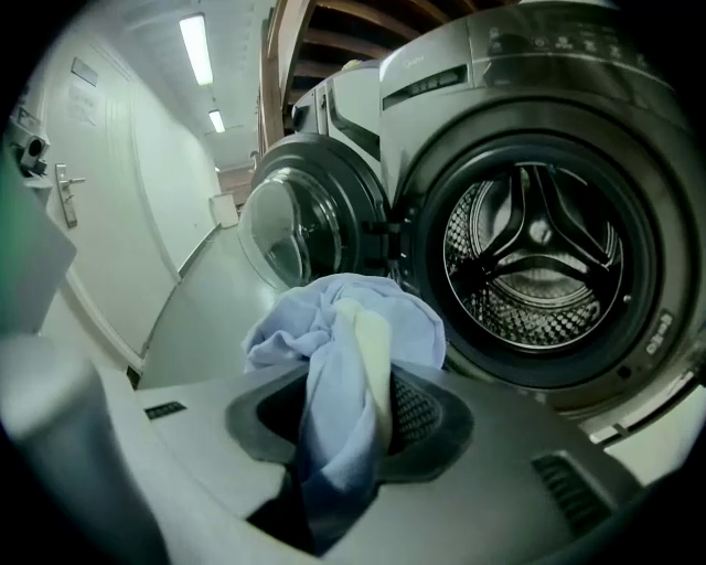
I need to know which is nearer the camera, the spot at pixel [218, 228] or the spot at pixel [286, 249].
the spot at pixel [286, 249]

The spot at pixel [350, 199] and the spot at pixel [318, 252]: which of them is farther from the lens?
the spot at pixel [318, 252]

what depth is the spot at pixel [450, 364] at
about 32.4 centimeters

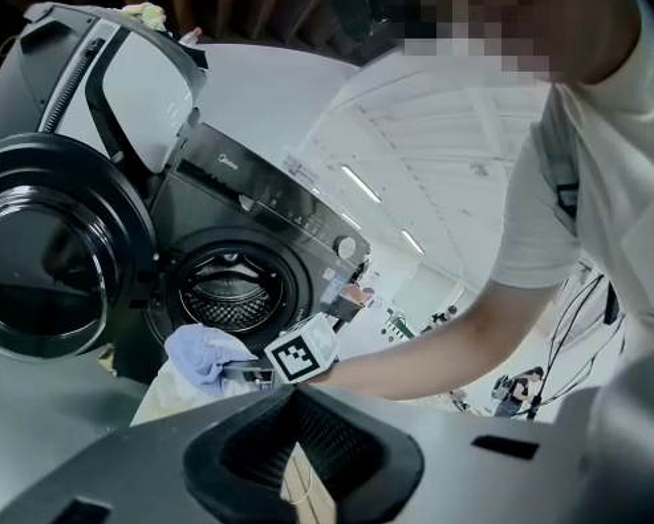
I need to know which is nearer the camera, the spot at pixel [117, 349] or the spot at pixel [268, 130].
the spot at pixel [117, 349]

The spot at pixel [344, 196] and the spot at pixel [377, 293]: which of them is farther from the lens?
the spot at pixel [377, 293]

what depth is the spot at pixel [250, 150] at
about 39.9 centimeters

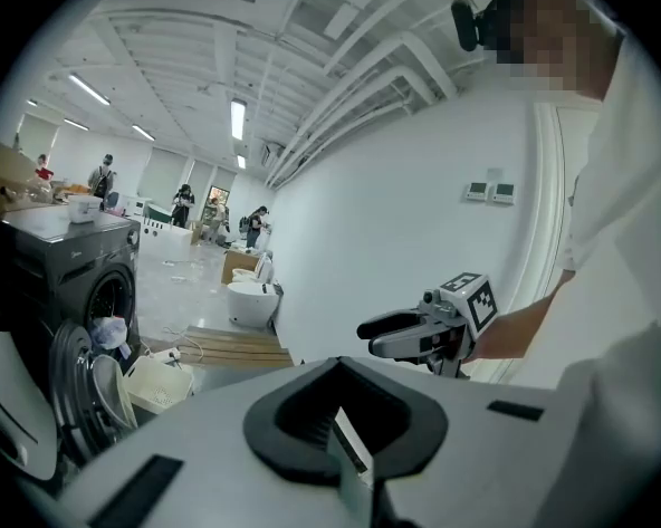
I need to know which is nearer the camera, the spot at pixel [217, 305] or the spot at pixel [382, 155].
the spot at pixel [382, 155]

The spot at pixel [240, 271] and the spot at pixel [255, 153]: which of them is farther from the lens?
the spot at pixel [255, 153]

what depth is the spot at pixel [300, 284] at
about 176.7 centimeters

